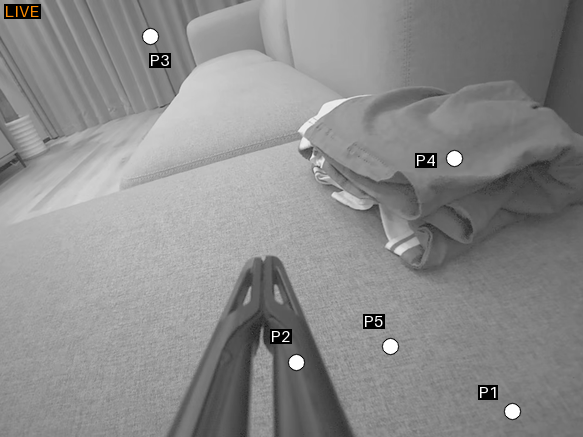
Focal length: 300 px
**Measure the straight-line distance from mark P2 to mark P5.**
11.6 centimetres

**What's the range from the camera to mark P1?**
13.3 centimetres

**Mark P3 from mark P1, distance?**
391.2 centimetres

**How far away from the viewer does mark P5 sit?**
16.2 centimetres

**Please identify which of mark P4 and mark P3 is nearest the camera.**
mark P4

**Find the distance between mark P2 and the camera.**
6.5 centimetres

